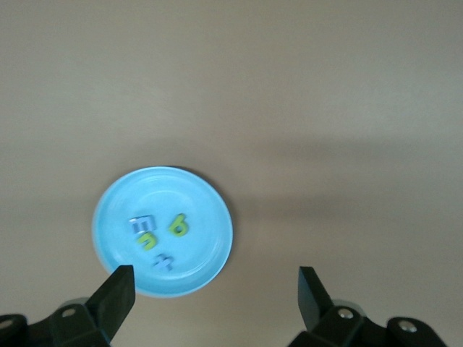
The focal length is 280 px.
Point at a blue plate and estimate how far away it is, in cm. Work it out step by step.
Position in the image: (163, 222)
Endpoints: (106, 191), (220, 269)
Apparent span = √((220 − 106)² + (269 − 191)²) = 138 px
Physical span ≈ 19.8 cm
Distance from the camera = focal length × physical span ÷ apparent span = 280 × 19.8 ÷ 138 = 40.2 cm
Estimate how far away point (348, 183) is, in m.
0.423
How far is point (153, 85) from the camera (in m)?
0.390
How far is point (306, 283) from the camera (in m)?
0.132
